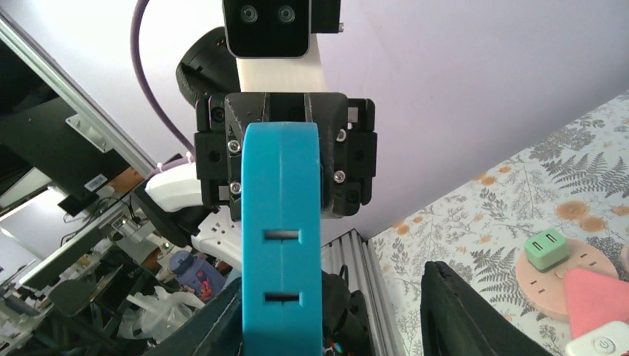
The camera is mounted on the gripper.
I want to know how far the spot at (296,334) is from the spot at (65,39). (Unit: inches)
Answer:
31.5
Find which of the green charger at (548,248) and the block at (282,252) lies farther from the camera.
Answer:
green charger
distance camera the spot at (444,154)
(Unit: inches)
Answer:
28.5
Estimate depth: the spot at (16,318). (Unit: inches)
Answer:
95.7
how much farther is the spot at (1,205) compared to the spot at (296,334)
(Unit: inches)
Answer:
131.5
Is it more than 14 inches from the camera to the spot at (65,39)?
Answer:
Yep.
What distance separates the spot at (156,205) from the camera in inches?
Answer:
18.1
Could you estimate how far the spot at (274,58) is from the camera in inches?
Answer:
6.6
